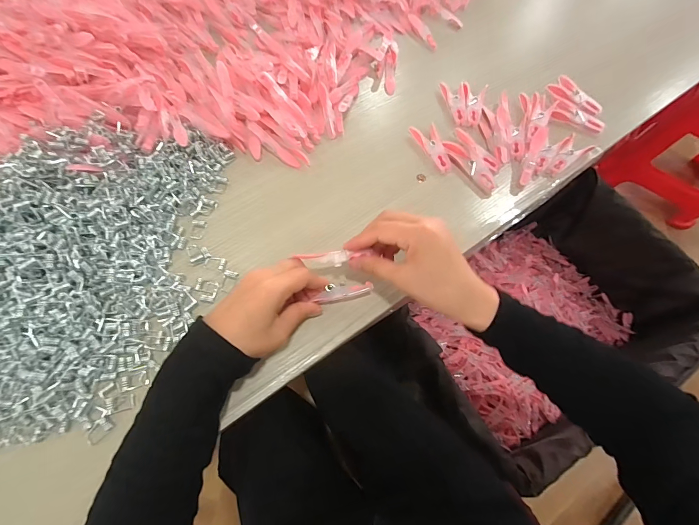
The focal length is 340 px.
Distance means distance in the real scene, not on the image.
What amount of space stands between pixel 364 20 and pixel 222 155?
333 mm

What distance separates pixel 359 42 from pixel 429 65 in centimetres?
192.1

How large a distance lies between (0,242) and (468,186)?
497 millimetres

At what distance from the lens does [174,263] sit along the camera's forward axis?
361 millimetres

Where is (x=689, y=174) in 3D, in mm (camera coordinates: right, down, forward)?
(1314, -344, 1371)

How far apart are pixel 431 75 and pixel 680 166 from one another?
53.89 inches

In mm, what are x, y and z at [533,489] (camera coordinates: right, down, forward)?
(314, 389, 607)

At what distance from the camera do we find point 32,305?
1.008 ft

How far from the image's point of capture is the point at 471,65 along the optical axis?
7.014ft

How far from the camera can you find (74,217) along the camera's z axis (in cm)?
34.1

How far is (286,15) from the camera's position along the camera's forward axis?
505 millimetres

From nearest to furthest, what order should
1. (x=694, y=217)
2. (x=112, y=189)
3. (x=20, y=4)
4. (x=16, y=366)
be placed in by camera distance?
(x=16, y=366)
(x=112, y=189)
(x=20, y=4)
(x=694, y=217)

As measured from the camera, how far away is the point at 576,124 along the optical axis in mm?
471

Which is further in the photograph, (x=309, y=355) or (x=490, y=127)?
(x=490, y=127)

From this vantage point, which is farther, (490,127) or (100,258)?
(490,127)

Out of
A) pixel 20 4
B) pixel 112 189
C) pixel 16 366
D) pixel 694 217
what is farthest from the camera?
pixel 694 217

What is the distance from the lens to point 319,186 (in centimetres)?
42.4

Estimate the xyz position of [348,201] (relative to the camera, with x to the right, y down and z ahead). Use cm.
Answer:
(-0.2, -7.6, 42.3)

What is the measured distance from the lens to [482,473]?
49.1 centimetres

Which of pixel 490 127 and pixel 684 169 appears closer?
pixel 490 127

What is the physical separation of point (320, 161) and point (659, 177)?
139.8 cm

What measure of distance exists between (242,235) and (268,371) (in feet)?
0.515

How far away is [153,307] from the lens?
0.337 metres
